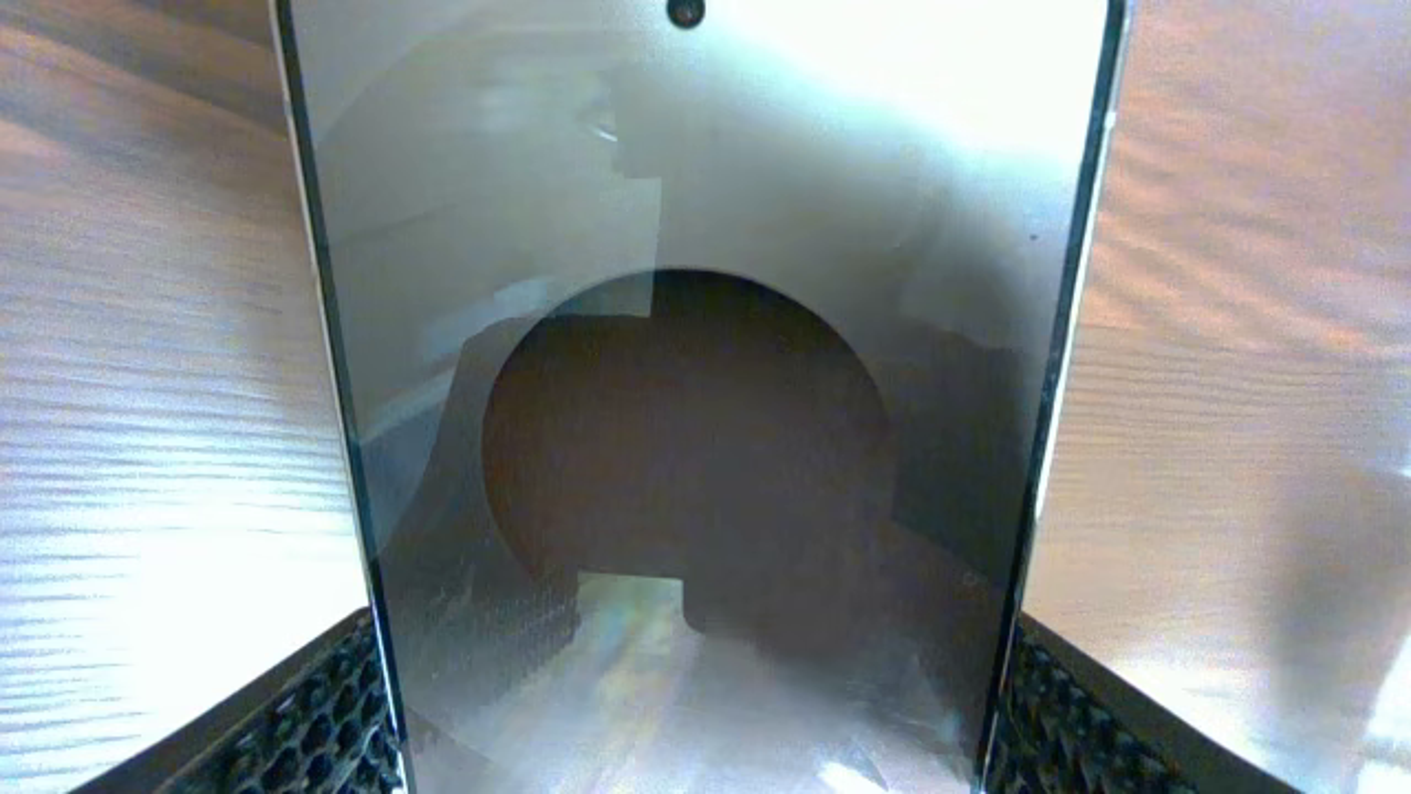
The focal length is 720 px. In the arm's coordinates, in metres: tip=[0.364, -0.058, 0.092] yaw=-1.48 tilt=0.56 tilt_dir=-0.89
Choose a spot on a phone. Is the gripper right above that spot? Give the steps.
Phone: pixel (706, 263)
Spot straight below the gripper: (704, 651)
Offset right in the picture ~ -0.008 m
Offset up in the picture ~ 0.050 m
Picture right, in the arm's axes = (cos(yaw), sin(yaw)) = (cos(-1.48), sin(-1.48)) = (0.091, -0.996)
Picture up, in the arm's axes = (-sin(yaw), cos(yaw)) = (0.996, 0.091)
Move = offset right * picture right + offset up * picture up = -0.008 * (0.091, -0.996) + 0.050 * (0.996, 0.091) = (0.049, 0.013) m
New position = tip + move = (0.364, -0.058) + (0.049, 0.013) = (0.413, -0.045) m
Length of the move = sqrt(0.049**2 + 0.013**2) = 0.051 m
Lined up (within 0.02 m)? 0.051 >= 0.02, so no
